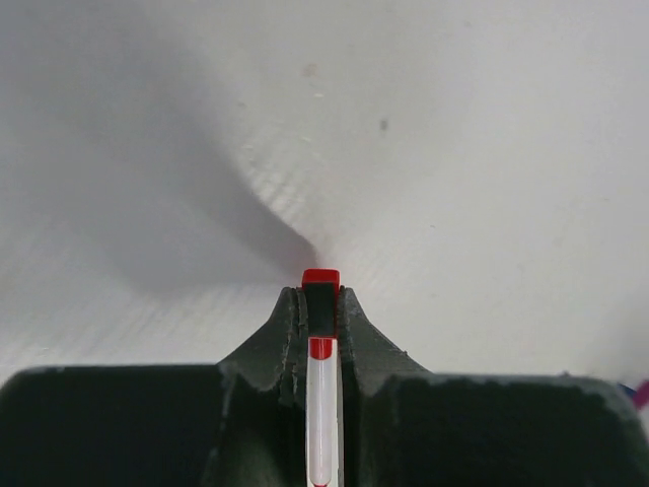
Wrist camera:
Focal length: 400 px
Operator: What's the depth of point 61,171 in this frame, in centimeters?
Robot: Roughly 11.2 cm from the viewpoint.
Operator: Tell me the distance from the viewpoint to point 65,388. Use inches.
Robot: Around 1.3 in.
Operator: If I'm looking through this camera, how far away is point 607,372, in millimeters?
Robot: Point 607,372 sits about 318 mm away.
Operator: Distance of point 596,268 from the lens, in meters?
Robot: About 0.247 m.
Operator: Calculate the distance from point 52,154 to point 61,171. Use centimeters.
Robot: It's about 0.5 cm.
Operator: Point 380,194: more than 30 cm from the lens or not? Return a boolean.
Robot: False
